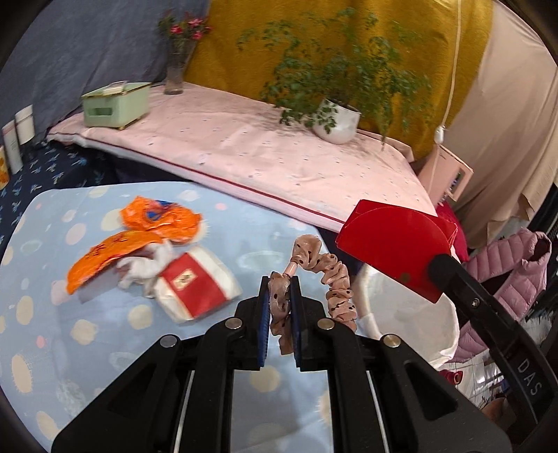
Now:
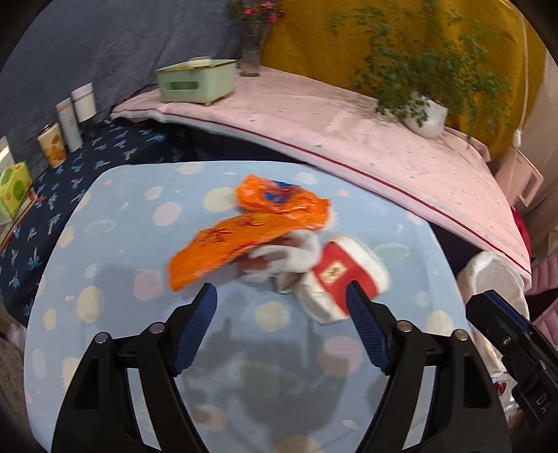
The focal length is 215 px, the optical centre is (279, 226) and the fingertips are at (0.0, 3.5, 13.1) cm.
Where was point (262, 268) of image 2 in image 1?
[124, 275]
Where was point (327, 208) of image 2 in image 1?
[199, 222]
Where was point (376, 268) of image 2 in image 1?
[223, 275]
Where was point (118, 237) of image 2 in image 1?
[42, 255]
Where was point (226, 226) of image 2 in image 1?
[105, 242]
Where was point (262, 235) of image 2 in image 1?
[124, 248]
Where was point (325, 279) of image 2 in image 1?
[177, 285]
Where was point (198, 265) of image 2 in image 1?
[82, 273]
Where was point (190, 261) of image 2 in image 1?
[78, 270]
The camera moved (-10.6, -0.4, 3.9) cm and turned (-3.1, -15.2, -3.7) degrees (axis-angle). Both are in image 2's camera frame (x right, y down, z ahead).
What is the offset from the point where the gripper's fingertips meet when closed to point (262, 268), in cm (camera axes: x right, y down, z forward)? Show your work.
Match in image 1: (124, 275)
Lens distortion: too large to triangulate
Depth by eye ≈ 19.5 cm
Right of the camera = (x − centre x) × depth / focal length = (262 − 279) × 19.5 / 215 = -1.5 cm
Down from the camera = (y − centre y) × depth / focal length = (268 − 226) × 19.5 / 215 = 3.8 cm
From the fingertips = (right, down, depth) − fingertips = (-1.5, 3.8, 19.5) − (0.0, 3.5, 13.1) = (-1.5, 0.3, 6.4) cm
Would the fingertips close on that exact spot? no
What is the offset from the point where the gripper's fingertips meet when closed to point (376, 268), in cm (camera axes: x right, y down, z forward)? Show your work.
Match in image 1: (223, 275)
Lens distortion: too large to triangulate
Depth by eye ≈ 21.2 cm
Right of the camera ≈ 10.4 cm
Down from the camera ≈ 4.5 cm
From the fingertips = (right, down, depth) − fingertips = (10.4, 4.5, 21.2) − (0.0, 3.5, 13.1) = (10.4, 1.0, 8.1) cm
Would the fingertips close on that exact spot? no
